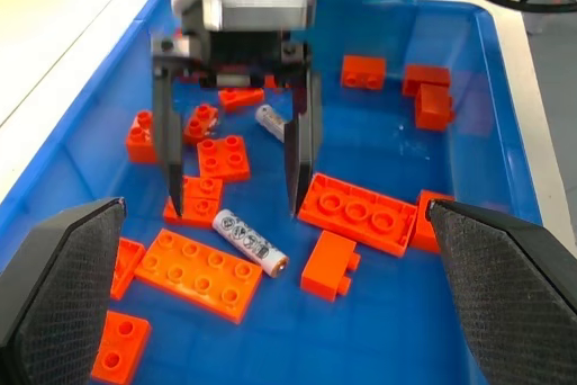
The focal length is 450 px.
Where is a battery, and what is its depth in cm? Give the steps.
Location: (242, 236)
Endpoints: (216, 216), (281, 269)
Span in pixels = sqrt((281 - 216)^2 + (269 - 216)^2) = 84 px
Actual span: about 4.6 cm
Distance = focal length * actual span / span in pixels = 450 * 4.6 / 84 = 24.6 cm
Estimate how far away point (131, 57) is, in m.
0.28
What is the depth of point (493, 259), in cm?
7.7
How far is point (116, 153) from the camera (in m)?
0.28
